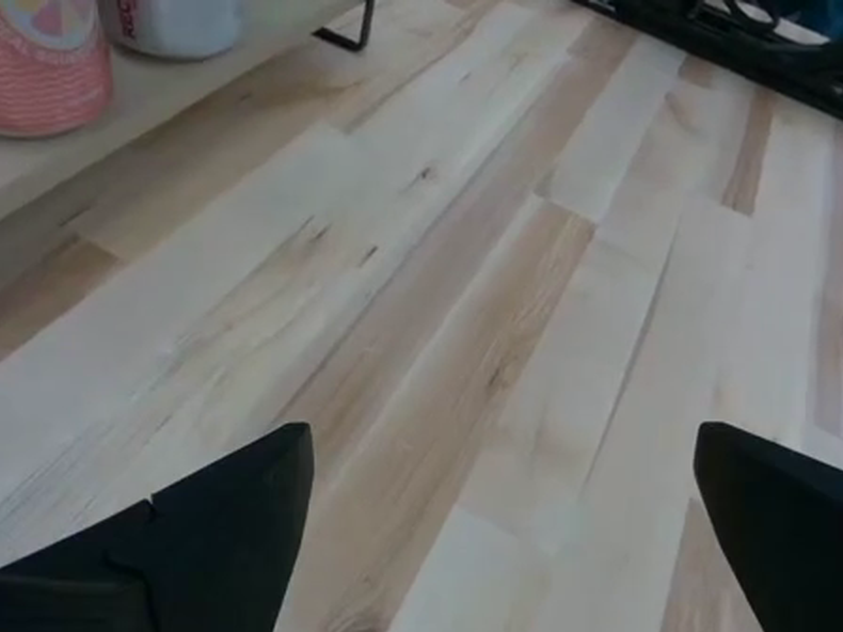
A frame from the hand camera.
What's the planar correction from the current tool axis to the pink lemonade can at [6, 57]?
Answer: Left by 162 mm / up by 77 mm
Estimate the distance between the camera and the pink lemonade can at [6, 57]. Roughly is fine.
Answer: 205 mm
